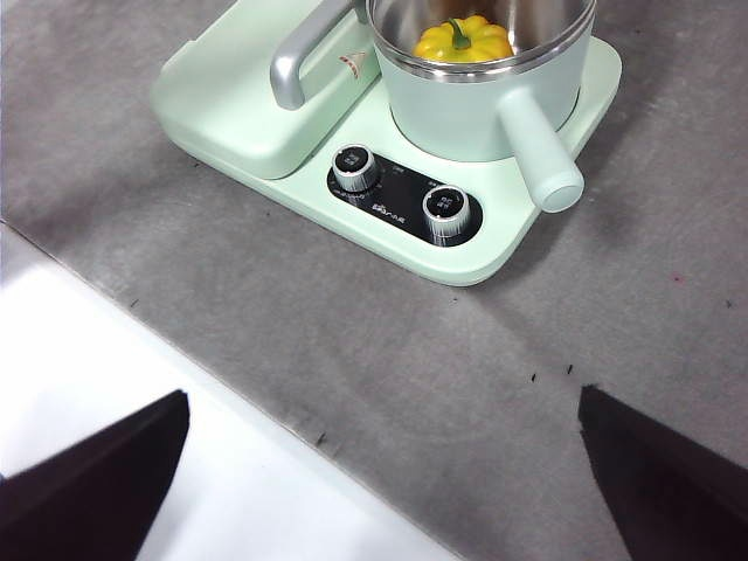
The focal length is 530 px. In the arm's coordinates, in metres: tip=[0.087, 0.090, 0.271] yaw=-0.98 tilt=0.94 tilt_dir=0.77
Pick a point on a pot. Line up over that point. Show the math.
Pot: pixel (469, 106)
Going straight down, the gripper lands at: (476, 531)
Offset right in the picture ≈ 0.026 m
Offset up in the picture ≈ 0.246 m
Picture right, in the arm's axes = (cos(yaw), sin(yaw)) = (cos(-0.98), sin(-0.98)) = (0.557, -0.830)
Picture up, in the arm's axes = (-sin(yaw), cos(yaw)) = (0.830, 0.557)
Move = offset right × picture right + offset up × picture up = 0.026 × (0.557, -0.830) + 0.246 × (0.830, 0.557) = (0.219, 0.115) m
Goal = tip + move = (0.087, 0.090) + (0.219, 0.115) = (0.306, 0.205) m
Distance to move = √(0.219² + 0.115²) = 0.247 m
Lined up before the move (within 0.02 m)? 0.247 ≥ 0.02, so no
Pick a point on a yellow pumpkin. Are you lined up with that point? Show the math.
Yellow pumpkin: pixel (463, 41)
Going straight down, the gripper lands at: (476, 531)
Offset right in the picture ≈ 0.028 m (measured parallel to the ground, though from here the point appears left of the landing spot)
Offset up in the picture ≈ 0.317 m
Picture right, in the arm's axes = (cos(yaw), sin(yaw)) = (cos(-0.98), sin(-0.98)) = (0.557, -0.830)
Picture up, in the arm's axes = (-sin(yaw), cos(yaw)) = (0.830, 0.557)
Move = offset right × picture right + offset up × picture up = 0.028 × (0.557, -0.830) + 0.317 × (0.830, 0.557) = (0.279, 0.153) m
Goal = tip + move = (0.087, 0.090) + (0.279, 0.153) = (0.366, 0.243) m
Distance to move = √(0.279² + 0.153²) = 0.318 m
Lined up (within 0.02 m)? 0.318 ≥ 0.02, so no
